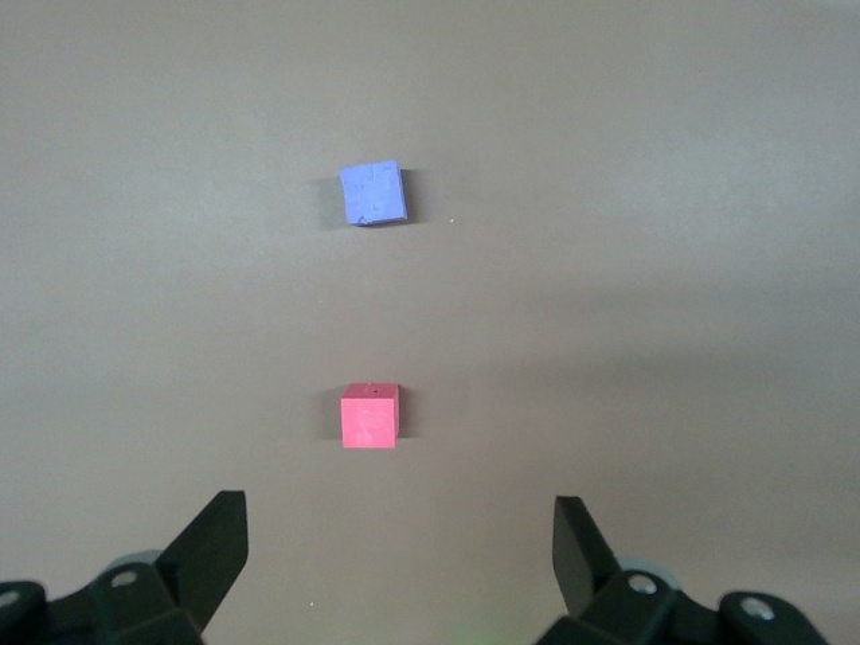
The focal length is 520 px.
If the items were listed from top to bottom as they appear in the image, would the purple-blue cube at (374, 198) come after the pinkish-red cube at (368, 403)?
no

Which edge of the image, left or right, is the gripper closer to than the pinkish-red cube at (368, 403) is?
right

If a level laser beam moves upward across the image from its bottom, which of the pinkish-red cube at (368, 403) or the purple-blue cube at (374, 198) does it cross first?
the pinkish-red cube

